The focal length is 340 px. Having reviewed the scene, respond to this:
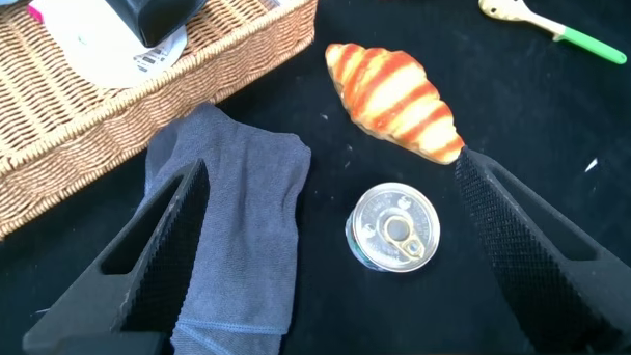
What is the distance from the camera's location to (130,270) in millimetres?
79

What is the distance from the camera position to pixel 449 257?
283 millimetres

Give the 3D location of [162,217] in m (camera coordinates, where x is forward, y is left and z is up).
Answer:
(0.092, 0.043, -0.011)

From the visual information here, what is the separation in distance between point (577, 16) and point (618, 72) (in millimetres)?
82

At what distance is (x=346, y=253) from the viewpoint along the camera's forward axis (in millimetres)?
273

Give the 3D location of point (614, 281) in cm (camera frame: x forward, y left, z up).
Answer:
(7.5, -6.6, -2.3)

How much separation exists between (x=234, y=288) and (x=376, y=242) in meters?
0.107

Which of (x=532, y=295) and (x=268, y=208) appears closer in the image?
(x=532, y=295)

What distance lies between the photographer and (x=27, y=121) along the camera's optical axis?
26.5 centimetres

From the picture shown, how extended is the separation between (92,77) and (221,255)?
7.55 inches

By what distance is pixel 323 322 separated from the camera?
0.830 ft

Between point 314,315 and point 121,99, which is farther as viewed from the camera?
point 314,315

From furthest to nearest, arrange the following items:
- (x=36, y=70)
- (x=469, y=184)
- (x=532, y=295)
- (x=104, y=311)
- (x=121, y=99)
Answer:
1. (x=36, y=70)
2. (x=121, y=99)
3. (x=469, y=184)
4. (x=532, y=295)
5. (x=104, y=311)

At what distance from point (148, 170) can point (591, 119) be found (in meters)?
0.431

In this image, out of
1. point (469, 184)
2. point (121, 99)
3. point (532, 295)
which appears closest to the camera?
point (532, 295)

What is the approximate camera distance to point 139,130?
0.840 feet

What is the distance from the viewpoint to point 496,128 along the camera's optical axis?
33.4 centimetres

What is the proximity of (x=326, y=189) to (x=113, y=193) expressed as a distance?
173mm

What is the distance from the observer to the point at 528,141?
33.3 cm

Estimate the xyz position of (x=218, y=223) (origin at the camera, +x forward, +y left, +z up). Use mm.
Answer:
(245, 71, -34)

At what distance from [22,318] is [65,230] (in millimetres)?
63

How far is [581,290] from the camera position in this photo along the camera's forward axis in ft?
0.241

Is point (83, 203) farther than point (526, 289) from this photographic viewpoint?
Yes
